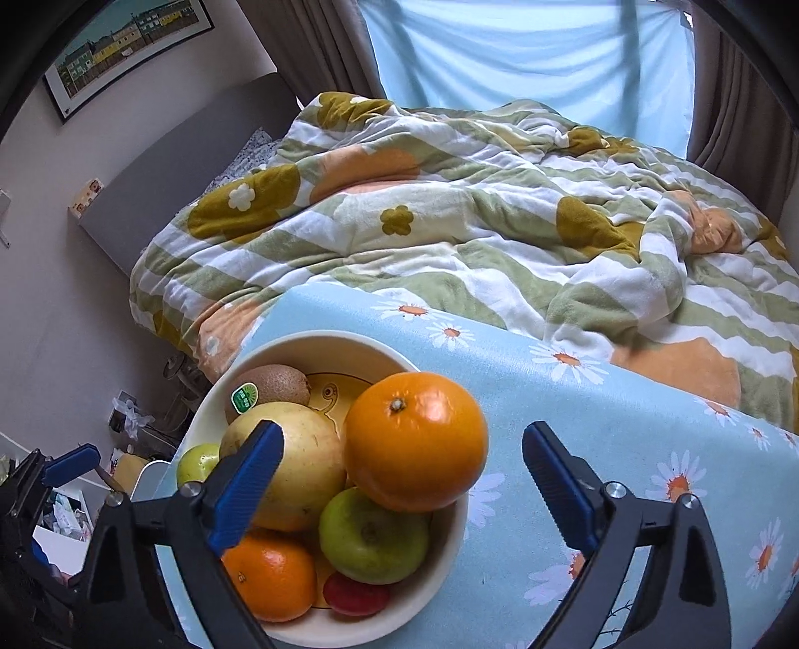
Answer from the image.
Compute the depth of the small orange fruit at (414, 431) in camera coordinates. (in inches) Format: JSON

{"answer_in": 3.9}

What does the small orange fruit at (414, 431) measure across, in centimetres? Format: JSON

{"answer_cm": 5.4}

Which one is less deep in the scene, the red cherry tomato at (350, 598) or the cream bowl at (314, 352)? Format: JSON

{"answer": "red cherry tomato"}

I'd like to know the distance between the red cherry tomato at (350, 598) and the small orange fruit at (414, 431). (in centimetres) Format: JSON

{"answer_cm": 9.9}

